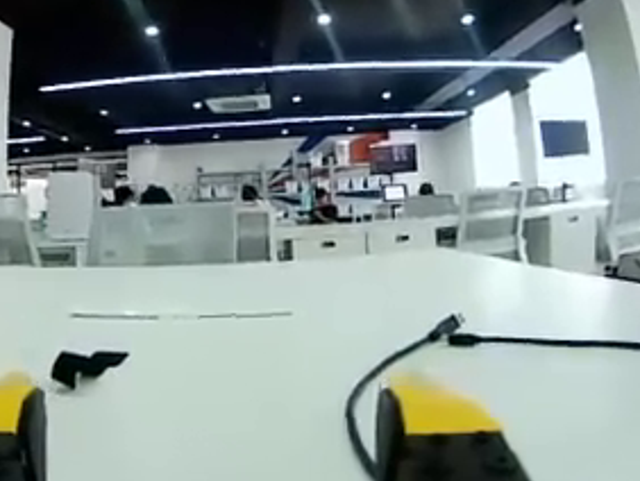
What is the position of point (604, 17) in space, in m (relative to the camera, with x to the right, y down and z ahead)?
(2.678, -1.769, 3.389)

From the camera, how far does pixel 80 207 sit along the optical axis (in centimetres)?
241.4

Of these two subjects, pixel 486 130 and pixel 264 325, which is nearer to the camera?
pixel 264 325

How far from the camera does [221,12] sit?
4033 mm

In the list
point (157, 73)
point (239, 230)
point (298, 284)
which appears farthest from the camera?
point (157, 73)

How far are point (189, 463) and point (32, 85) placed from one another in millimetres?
5747

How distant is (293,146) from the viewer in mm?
5366

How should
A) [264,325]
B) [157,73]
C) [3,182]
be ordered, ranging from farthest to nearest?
[157,73] → [3,182] → [264,325]

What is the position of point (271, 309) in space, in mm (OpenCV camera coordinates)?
(-62, 92, 628)

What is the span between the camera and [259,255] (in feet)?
8.001

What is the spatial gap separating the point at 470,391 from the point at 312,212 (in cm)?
513.6

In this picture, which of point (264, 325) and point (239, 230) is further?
point (239, 230)

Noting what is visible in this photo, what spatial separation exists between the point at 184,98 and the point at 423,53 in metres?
3.012

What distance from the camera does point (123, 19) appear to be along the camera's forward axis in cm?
382.2

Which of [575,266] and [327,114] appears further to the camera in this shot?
[327,114]

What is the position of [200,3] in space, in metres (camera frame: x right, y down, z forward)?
(-1.010, -2.123, 3.811)

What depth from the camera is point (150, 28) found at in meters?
3.993

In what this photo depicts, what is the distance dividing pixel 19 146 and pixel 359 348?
5699mm

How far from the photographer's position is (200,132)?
5.281m

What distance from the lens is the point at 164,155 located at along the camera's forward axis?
5.195 m

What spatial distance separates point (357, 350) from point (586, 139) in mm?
4533

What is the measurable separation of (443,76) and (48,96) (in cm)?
478.5

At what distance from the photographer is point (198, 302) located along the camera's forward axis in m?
0.679
